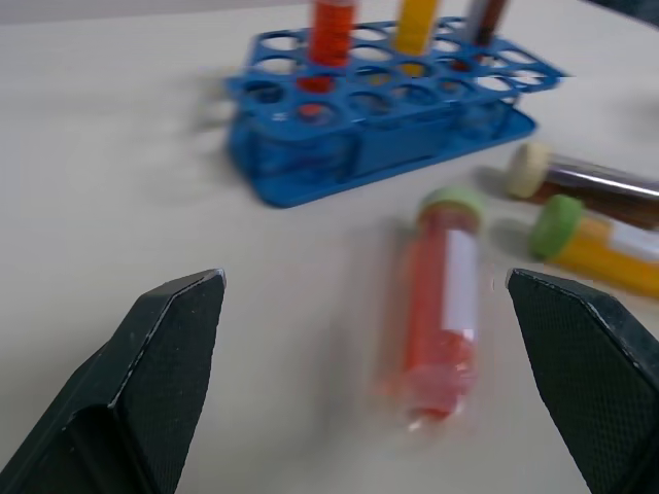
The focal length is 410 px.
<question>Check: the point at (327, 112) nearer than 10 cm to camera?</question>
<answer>nope</answer>
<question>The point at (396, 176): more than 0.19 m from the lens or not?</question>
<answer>yep</answer>
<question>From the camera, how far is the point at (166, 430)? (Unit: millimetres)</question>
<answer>69 mm</answer>
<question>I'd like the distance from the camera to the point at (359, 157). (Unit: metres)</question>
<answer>0.24 m</answer>
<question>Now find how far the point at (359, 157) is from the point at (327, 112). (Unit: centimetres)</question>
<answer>3 cm</answer>
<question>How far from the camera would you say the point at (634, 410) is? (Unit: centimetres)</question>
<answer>6 cm</answer>
